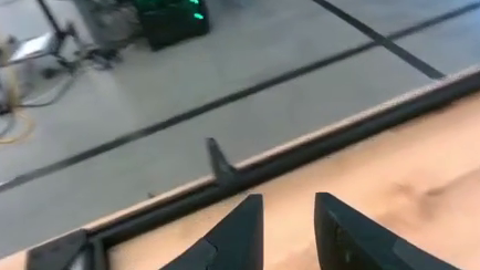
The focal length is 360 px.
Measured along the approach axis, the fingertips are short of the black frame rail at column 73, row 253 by 197 mm.
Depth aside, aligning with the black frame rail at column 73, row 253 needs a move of 194 mm to the left and 163 mm down.
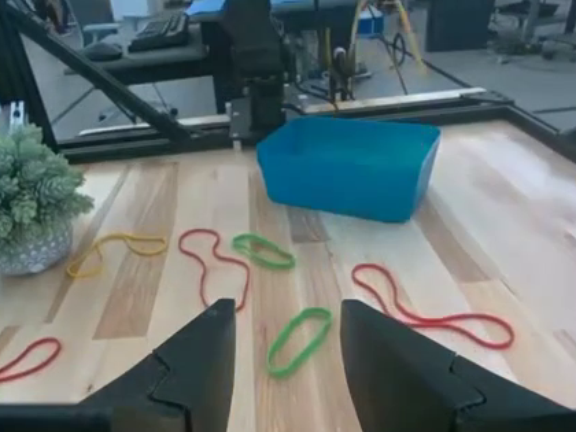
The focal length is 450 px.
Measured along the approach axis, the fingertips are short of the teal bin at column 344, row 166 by 355 mm.
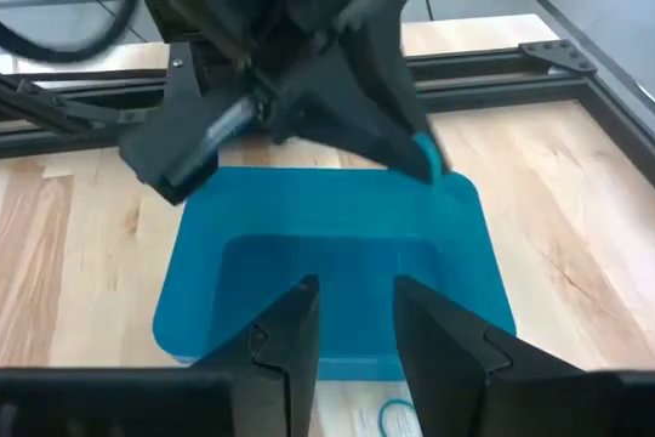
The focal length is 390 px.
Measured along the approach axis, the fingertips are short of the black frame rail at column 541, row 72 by 365 mm.
